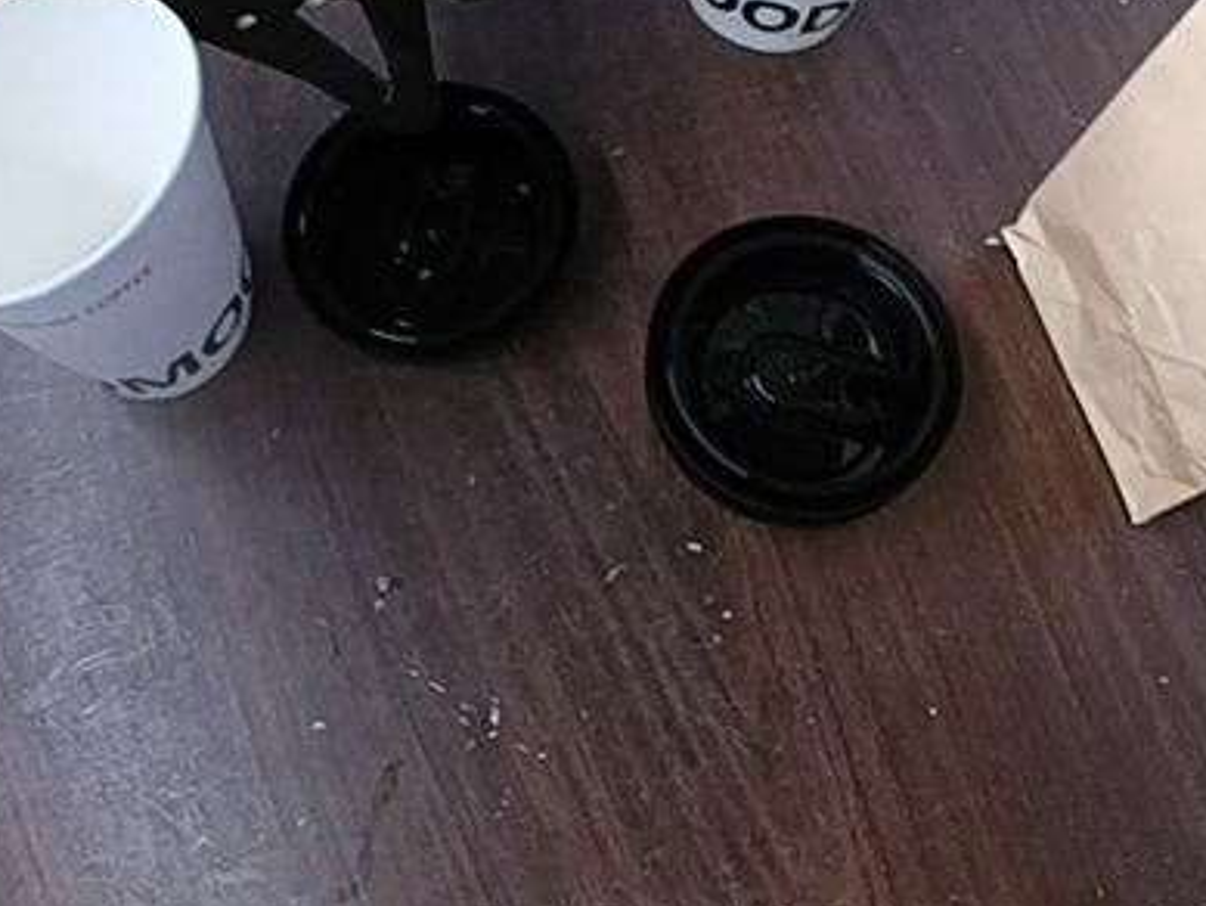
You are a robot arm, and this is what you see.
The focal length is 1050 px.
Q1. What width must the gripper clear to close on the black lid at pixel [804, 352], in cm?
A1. ~8.8 centimetres.

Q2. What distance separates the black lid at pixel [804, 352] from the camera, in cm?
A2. ~30.6 centimetres.

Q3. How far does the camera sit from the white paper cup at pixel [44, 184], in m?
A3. ~0.195 metres.

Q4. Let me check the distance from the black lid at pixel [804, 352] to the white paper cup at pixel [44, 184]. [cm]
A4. ~20.9 centimetres.

